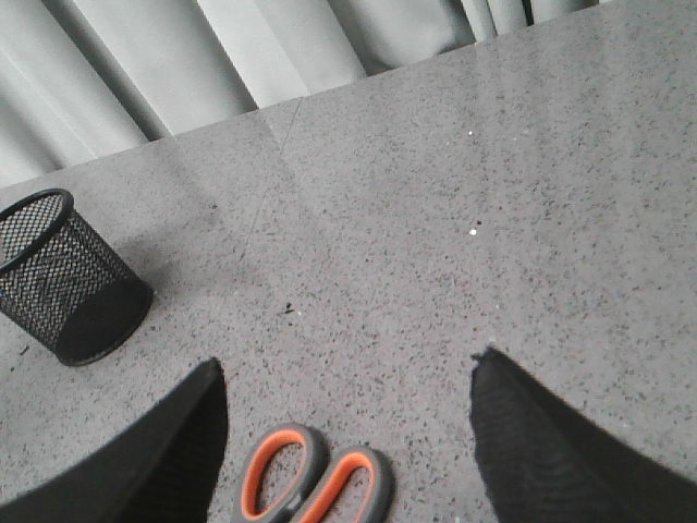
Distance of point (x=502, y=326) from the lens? 28.6cm
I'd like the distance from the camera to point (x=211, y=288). 40.5cm
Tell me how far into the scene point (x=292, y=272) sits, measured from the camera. 38.3cm
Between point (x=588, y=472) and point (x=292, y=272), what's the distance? 32.2cm
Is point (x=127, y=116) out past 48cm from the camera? yes
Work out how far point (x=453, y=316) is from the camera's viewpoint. 30.2cm
